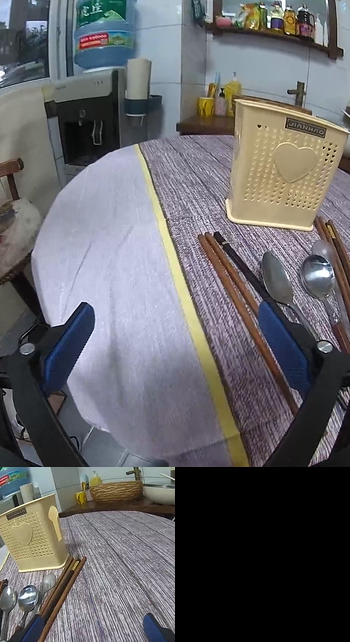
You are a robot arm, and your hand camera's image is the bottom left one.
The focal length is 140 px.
Please report the distance between the lens and the purple-grey striped cloth seen at [115, 566].
=> 10.5 inches
Let me know whether the surface at [115, 624] is farther from the camera than 10 inches. True or false?
=> false
Estimate how far from the lens the surface at [63, 603] is.
=> 8.1 inches
depth of the surface at [47, 507] relative to the surface at [28, 610], how much more
=> 1.7 inches
Please report the distance between the lens and the surface at [153, 578].
=> 8.5 inches
need distance the surface at [28, 610] to the purple-grey striped cloth seen at [115, 566]
=> 7.1 inches
I'd like the distance from the camera to the surface at [144, 538].
=> 13.9 inches
